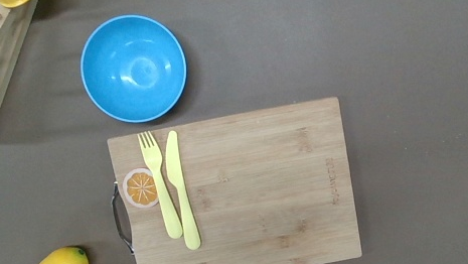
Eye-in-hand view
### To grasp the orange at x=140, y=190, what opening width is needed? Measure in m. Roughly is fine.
I'd put it at 0.05 meters.

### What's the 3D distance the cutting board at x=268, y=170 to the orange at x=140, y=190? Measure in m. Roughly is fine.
It's about 0.18 meters.

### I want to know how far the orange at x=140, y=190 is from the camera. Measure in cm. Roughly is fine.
Somewhere near 55 centimeters.

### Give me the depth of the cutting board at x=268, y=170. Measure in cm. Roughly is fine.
The cutting board at x=268, y=170 sits about 55 centimeters away.

